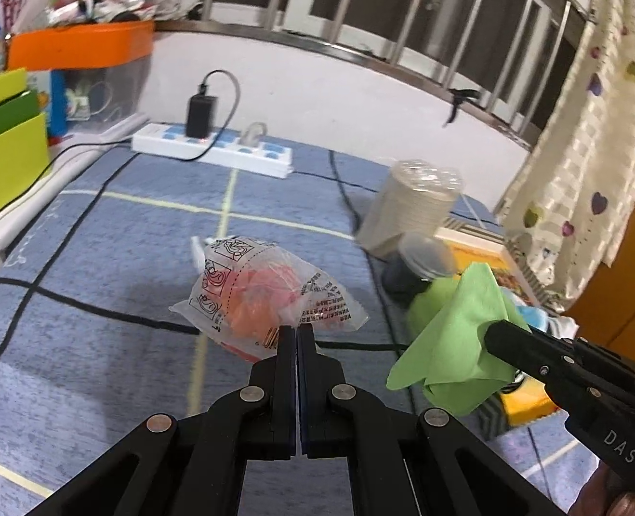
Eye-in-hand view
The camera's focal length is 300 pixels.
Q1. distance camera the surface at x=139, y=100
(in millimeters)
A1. 524

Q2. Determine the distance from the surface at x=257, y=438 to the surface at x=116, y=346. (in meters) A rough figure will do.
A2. 0.17

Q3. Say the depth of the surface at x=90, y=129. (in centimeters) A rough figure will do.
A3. 40

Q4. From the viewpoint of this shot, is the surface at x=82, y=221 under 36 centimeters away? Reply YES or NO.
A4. YES.

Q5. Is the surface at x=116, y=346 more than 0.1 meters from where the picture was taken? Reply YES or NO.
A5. YES.

